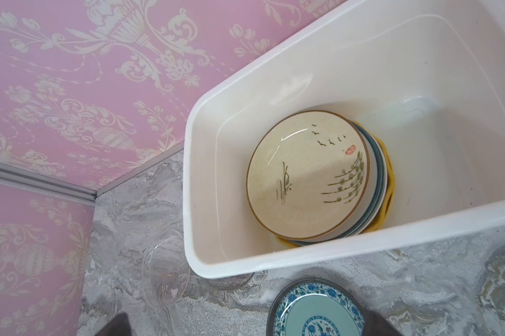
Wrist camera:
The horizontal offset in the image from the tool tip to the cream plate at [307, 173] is 96 millimeters right.
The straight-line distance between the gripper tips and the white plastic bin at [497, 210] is 172 millimeters.
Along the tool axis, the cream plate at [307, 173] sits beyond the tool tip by 281 millimeters.
